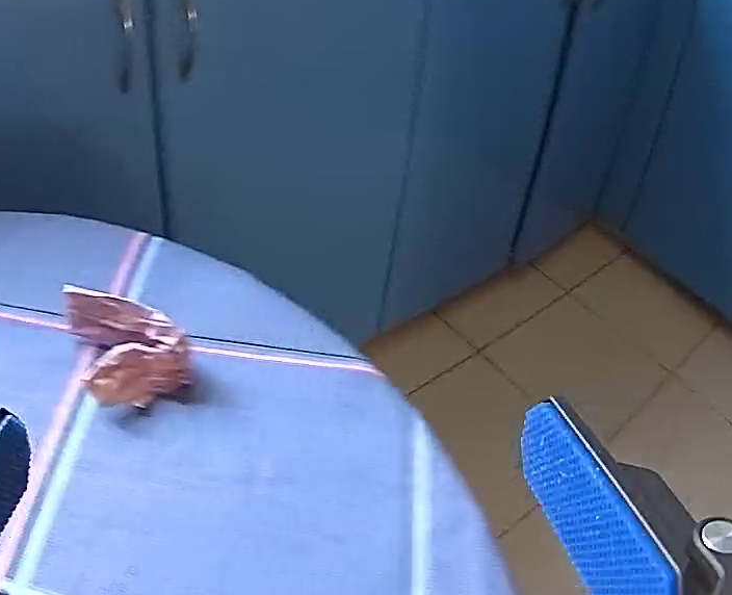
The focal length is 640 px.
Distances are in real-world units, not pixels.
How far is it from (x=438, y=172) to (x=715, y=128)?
0.667 m

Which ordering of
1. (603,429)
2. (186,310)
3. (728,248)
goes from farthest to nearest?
(728,248) → (603,429) → (186,310)

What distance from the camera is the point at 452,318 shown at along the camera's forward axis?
1.243 m

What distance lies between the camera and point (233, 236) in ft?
2.509

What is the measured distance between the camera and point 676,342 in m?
1.269

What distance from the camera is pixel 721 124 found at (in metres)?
1.140

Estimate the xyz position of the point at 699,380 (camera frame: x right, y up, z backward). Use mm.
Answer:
(696, -184, -1196)

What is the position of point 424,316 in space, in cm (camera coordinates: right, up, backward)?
(11.4, -3.8, -123.7)

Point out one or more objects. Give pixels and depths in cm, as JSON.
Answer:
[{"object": "tiled floor", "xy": [547, 344], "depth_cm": 122.4}, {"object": "crumpled pink wrapper", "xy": [136, 350], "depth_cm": 29.3}]

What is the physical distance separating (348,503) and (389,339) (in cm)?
91.2

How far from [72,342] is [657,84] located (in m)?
1.293

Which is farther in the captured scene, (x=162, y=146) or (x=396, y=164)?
(x=396, y=164)

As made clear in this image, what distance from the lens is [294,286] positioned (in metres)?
0.901

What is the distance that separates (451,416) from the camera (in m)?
1.071

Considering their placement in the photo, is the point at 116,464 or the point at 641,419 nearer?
the point at 116,464

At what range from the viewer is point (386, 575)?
0.815 ft

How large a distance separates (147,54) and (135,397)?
0.383m

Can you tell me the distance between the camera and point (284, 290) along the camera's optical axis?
2.918 feet
